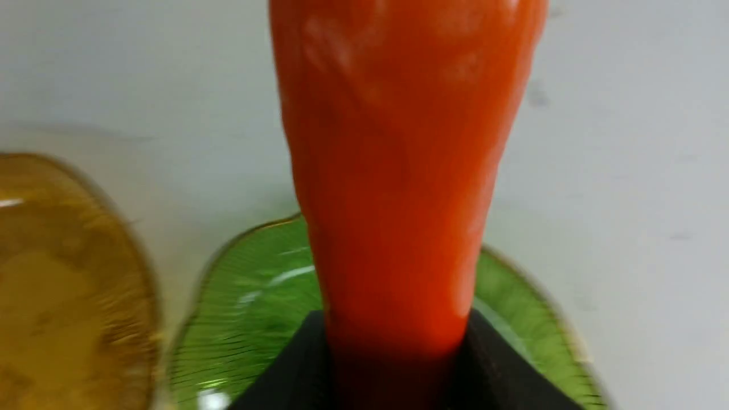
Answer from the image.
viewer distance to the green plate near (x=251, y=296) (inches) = 13
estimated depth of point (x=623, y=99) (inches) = 13
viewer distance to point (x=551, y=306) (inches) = 12
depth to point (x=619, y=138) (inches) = 13
